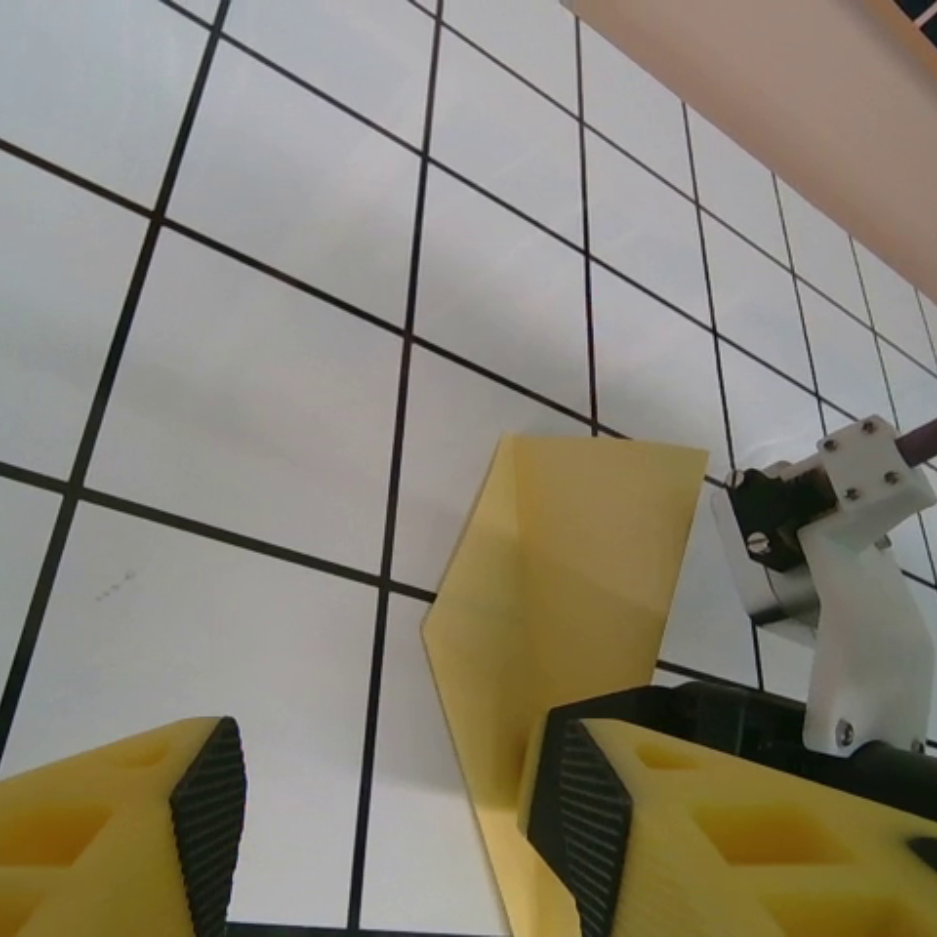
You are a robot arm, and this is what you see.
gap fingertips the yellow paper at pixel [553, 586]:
0.195 metres
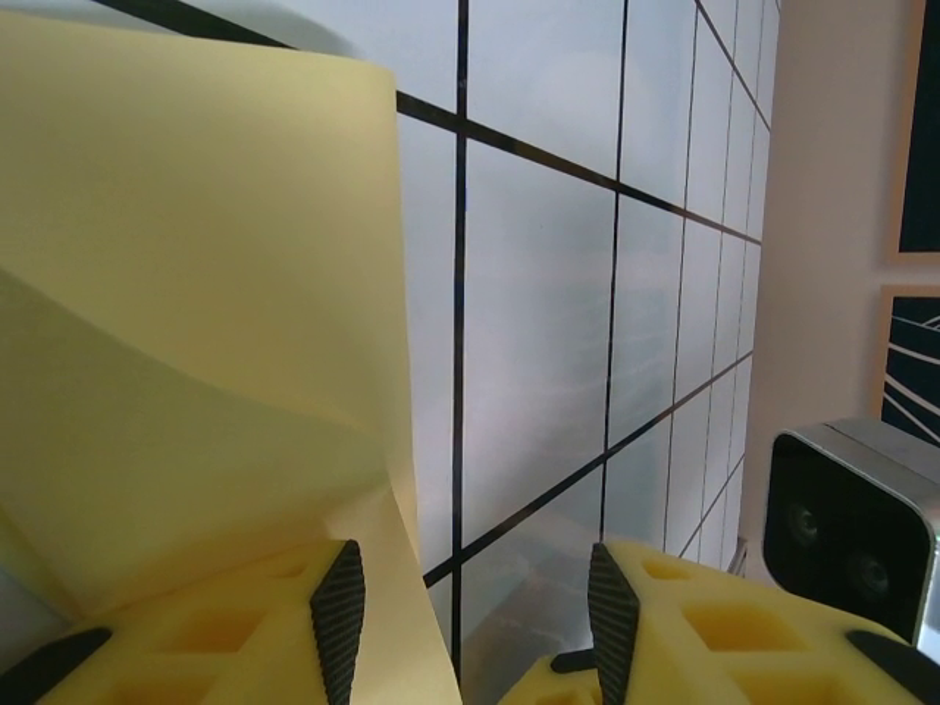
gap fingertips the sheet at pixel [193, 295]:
0.059 metres
